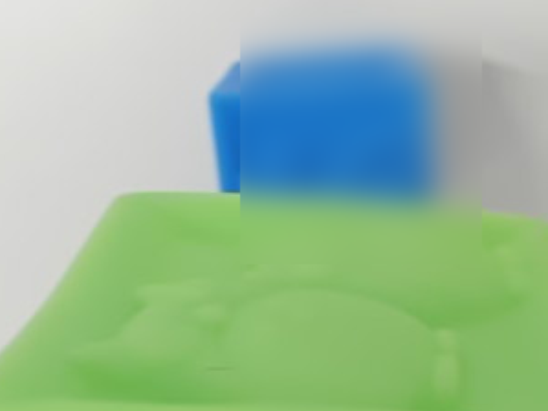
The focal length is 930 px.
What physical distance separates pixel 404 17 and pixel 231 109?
2.75 inches

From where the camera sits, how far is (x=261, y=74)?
0.848 feet

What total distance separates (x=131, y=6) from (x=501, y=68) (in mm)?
111

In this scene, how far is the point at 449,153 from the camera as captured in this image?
28.2cm

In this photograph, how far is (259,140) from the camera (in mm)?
234

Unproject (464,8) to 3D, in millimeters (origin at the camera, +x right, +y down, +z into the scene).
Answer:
(56, -58, 270)

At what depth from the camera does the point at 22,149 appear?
0.29m

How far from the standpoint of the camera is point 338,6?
27.2 centimetres

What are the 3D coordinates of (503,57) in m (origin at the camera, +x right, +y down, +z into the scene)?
(0.068, -0.044, 0.273)

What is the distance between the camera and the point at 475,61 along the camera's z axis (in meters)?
0.27

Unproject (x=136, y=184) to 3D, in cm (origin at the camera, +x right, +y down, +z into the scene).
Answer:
(-4.2, -0.7, 29.1)

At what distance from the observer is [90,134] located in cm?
28.8

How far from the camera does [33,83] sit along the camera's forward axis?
11.19 inches

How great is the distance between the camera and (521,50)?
0.27 metres
